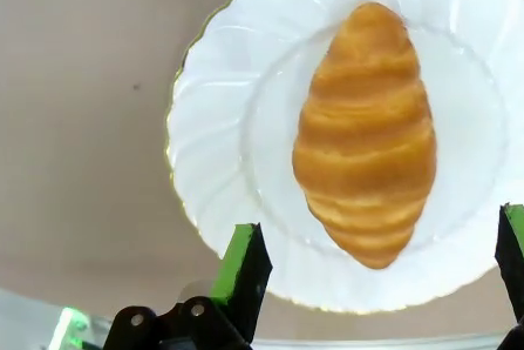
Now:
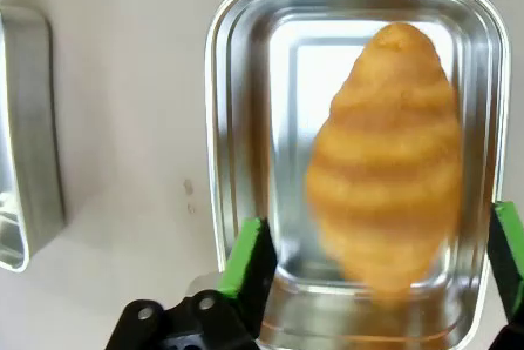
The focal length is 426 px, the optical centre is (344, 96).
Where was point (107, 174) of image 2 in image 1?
out of view
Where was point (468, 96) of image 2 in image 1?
out of view
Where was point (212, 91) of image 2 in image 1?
out of view
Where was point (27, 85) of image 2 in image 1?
out of view
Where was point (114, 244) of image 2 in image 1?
out of view
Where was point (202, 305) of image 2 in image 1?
on the gripper
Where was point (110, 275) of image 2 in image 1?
out of view
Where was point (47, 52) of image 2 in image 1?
out of view
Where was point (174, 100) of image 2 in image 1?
out of view
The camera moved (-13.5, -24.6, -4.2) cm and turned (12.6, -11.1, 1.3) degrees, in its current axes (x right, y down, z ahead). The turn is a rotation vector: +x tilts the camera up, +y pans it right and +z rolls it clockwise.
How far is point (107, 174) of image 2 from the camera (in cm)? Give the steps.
In image 1: out of view, so can't triangulate
Depth ≈ 25.2 cm
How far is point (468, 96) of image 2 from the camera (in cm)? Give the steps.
In image 1: out of view, so can't triangulate
Depth ≈ 20.6 cm
